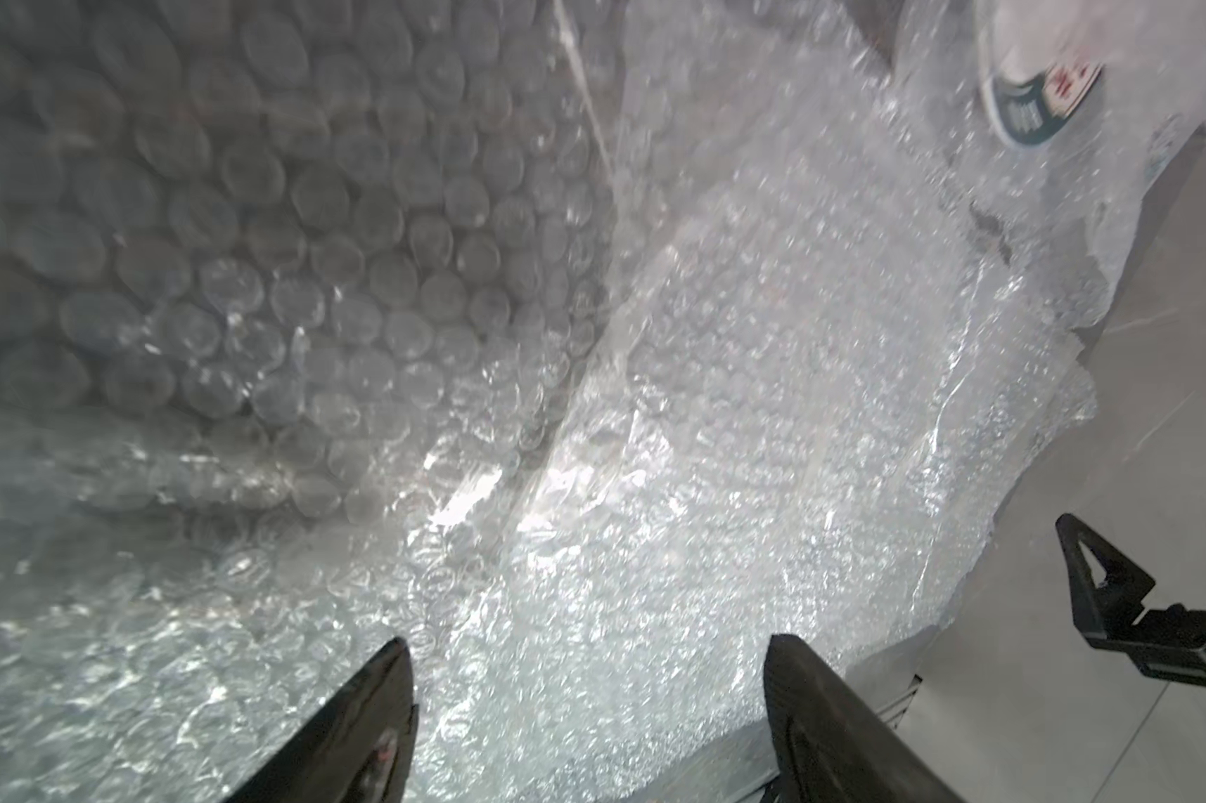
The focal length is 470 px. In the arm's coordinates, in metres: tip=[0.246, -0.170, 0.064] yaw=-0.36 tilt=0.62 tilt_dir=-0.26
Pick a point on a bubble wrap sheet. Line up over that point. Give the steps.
Bubble wrap sheet: pixel (527, 335)
Where the gripper would land: (491, 543)
Error right in the picture ~ 0.013 m
Error up in the picture ~ 0.053 m
Picture right, in the arm's axes = (cos(yaw), sin(yaw)) = (cos(-0.36), sin(-0.36)) = (0.936, -0.352)
Picture up, in the arm's axes = (-sin(yaw), cos(yaw)) = (0.352, 0.936)
Move = error right * picture right + error up * picture up = 0.013 * (0.936, -0.352) + 0.053 * (0.352, 0.936) = (0.031, 0.045) m
Target = tip + move = (0.246, -0.170) + (0.031, 0.045) = (0.277, -0.125) m
Distance to move = sqrt(0.031**2 + 0.045**2) = 0.055 m
Lined up before moving (within 0.02 m)? 0.055 >= 0.02, so no
